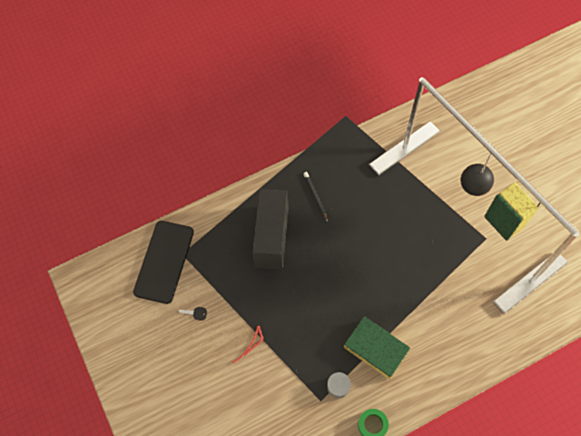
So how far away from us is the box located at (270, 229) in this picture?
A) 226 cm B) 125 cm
B
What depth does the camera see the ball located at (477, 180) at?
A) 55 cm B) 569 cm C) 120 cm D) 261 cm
C
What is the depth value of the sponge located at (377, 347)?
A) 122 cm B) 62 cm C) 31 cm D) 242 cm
A
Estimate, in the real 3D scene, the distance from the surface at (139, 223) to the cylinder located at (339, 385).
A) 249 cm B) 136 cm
B
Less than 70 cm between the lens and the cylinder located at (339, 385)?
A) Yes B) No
B
